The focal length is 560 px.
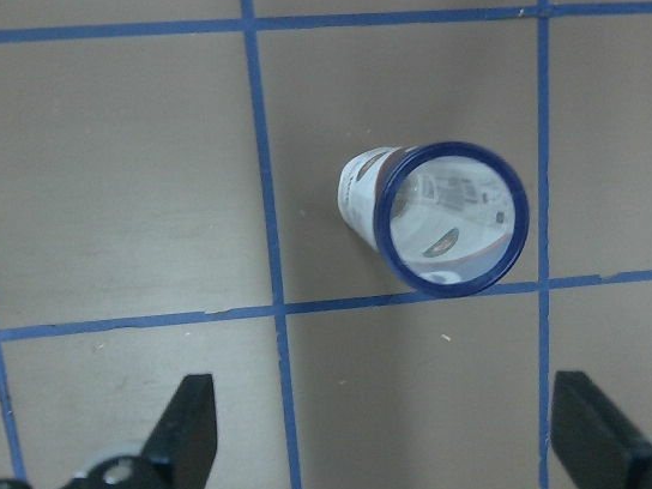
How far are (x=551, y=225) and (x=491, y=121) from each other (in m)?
0.11

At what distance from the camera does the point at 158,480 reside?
0.10m

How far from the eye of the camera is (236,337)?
0.49 meters

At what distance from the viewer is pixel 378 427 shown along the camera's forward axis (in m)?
0.52

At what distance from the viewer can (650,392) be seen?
0.54 meters

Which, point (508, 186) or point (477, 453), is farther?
point (477, 453)

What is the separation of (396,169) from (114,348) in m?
0.33

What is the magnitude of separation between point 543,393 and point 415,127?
27.9 cm

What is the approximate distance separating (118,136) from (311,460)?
33.3 cm

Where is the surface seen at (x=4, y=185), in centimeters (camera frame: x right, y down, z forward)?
(-25.8, -4.8, 45.7)

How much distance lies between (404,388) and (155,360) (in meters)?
0.22

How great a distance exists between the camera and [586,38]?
18.55 inches

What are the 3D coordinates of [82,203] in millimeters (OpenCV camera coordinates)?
(-199, -34, 464)

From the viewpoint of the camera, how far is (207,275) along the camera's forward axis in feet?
1.58

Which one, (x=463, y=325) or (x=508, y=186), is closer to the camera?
(x=508, y=186)

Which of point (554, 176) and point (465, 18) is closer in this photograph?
point (465, 18)

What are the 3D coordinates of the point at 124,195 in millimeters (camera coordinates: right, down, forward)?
(-166, -40, 466)

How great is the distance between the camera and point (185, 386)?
0.444ft

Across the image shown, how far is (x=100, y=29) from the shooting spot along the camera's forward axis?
17.38 inches

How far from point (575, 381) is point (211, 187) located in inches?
14.97

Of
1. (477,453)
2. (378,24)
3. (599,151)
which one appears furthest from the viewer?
(477,453)

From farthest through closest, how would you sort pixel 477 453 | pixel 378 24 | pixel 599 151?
pixel 477 453 → pixel 599 151 → pixel 378 24

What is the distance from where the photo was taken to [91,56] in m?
0.45
